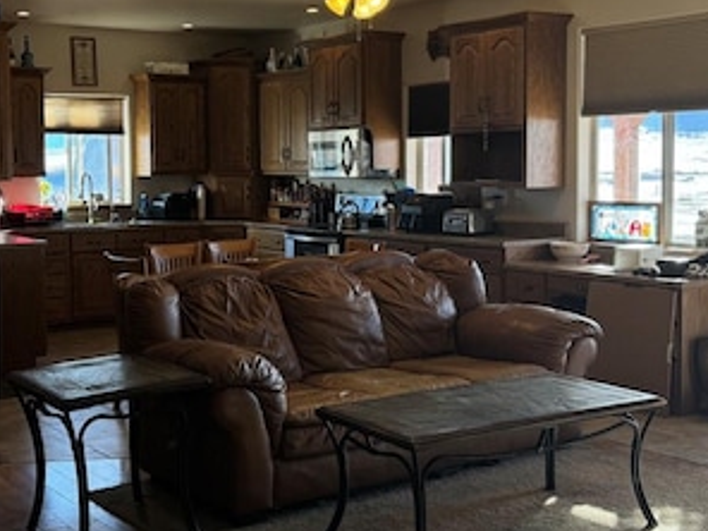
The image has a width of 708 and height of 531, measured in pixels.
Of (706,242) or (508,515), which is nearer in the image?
(508,515)

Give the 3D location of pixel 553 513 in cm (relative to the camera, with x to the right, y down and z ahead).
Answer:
(78, 97, 423)

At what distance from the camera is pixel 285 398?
409 cm

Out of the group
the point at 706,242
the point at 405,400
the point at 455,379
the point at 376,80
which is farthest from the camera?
the point at 376,80

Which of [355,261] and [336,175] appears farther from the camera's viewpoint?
[336,175]

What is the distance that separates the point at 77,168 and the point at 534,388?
6642 mm

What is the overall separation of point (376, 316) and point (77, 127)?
548 cm

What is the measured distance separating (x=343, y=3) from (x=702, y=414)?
301 centimetres

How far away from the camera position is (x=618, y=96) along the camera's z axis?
6816 millimetres

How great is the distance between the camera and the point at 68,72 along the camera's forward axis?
9326 mm

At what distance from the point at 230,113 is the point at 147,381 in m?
6.36

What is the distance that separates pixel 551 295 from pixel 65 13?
468cm

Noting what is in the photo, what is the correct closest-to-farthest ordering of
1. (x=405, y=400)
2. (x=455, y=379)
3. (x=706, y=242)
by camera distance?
(x=405, y=400) < (x=455, y=379) < (x=706, y=242)

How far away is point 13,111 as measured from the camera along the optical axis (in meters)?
8.38

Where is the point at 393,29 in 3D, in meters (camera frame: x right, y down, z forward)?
(0.31, -1.91, 8.40)

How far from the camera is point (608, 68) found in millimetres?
6850

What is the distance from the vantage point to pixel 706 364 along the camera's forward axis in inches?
234

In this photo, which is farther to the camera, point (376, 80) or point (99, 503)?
point (376, 80)

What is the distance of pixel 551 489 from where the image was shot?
4.53 meters

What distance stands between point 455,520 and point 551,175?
139 inches

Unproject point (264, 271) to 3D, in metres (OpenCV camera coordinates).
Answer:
(-0.43, 0.03, 4.93)

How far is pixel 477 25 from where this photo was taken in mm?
7216

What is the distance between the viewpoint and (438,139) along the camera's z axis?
8.38 m
